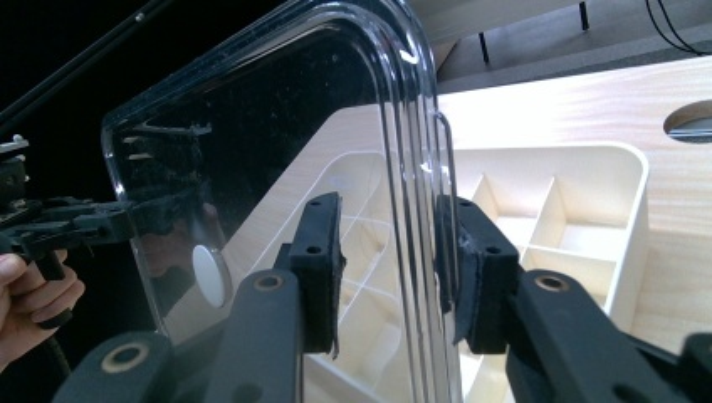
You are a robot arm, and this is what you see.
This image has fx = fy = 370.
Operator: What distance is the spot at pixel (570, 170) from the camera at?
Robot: Roughly 26cm.
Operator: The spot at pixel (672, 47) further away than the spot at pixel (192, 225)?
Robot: Yep.
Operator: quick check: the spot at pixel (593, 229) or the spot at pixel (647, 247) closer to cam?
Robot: The spot at pixel (647, 247).
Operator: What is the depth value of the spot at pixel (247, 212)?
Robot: Roughly 22cm.
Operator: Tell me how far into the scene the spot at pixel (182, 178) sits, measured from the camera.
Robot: Roughly 26cm.
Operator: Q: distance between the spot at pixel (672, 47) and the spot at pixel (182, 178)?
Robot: Roughly 149cm.
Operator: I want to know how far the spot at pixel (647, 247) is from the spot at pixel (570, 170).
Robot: Roughly 7cm.
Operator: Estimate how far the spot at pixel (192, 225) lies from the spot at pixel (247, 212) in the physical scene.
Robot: Roughly 7cm.
